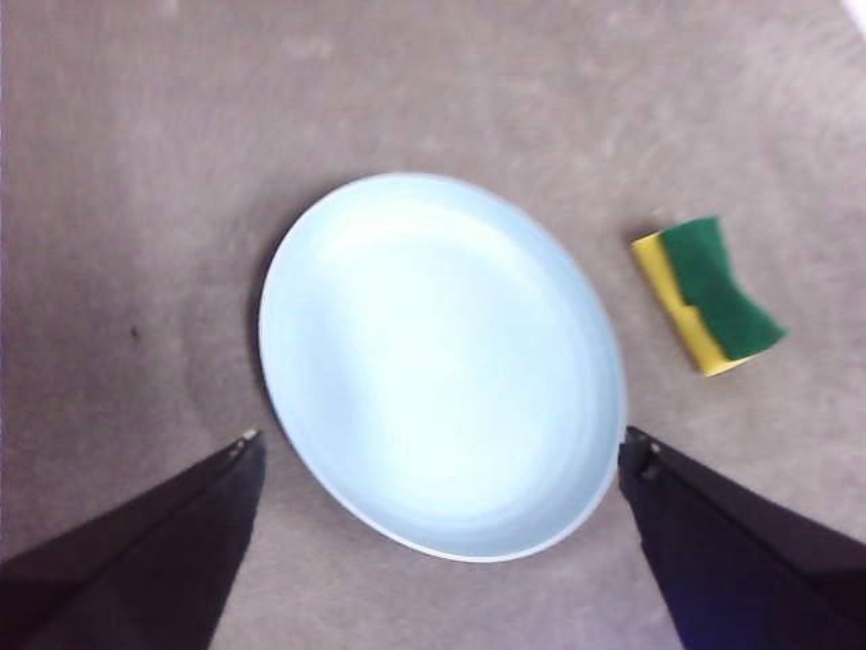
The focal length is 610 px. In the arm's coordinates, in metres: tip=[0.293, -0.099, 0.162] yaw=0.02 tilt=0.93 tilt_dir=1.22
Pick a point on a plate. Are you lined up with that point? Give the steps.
Plate: pixel (437, 344)
Spot straight below the gripper: (281, 551)
Offset right in the picture ≈ 0.068 m
Offset up in the picture ≈ 0.108 m
Picture right, in the arm's axes = (cos(yaw), sin(yaw)) = (cos(0.02), sin(0.02)) = (1.000, 0.020)
Picture up, in the arm's axes = (-sin(yaw), cos(yaw)) = (-0.020, 1.000)
Move = offset right × picture right + offset up × picture up = 0.068 × (1.000, 0.020) + 0.108 × (-0.020, 1.000) = (0.066, 0.109) m
Goal = tip + move = (0.293, -0.099) + (0.066, 0.109) = (0.359, 0.010) m
Length of the move = √(0.066² + 0.109²) = 0.127 m
Lined up (within 0.02 m)? 0.127 ≥ 0.02, so no
